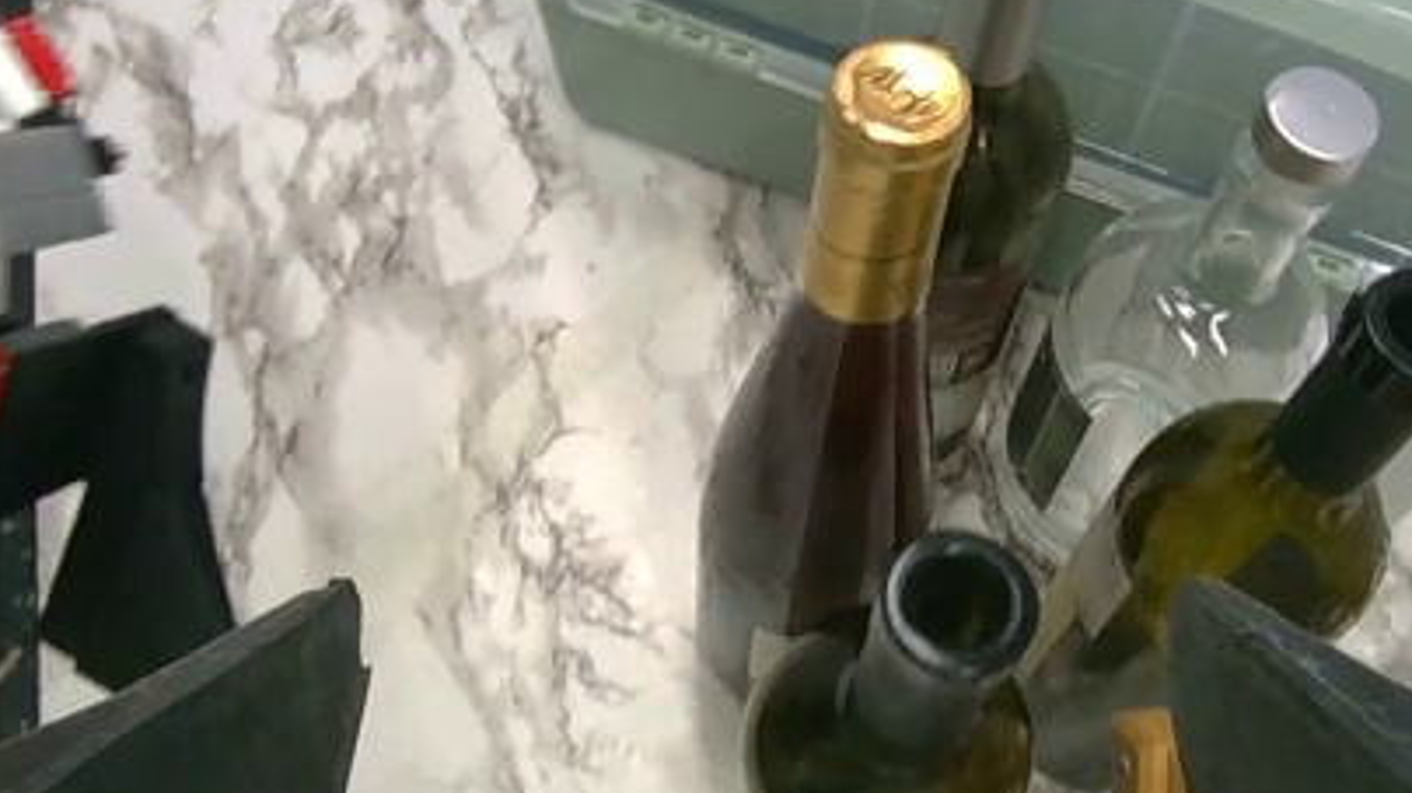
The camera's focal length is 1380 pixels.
From the camera's view, relative to the wine bottle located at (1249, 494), the label is on the left.
Vertical direction in the photo, the label to the wine bottle: down.
Vertical direction of the wine bottle from the silver cap located at (1312, 127) in the frame: down
The horizontal direction the silver cap located at (1312, 127) must move in the image to reach the label is left.
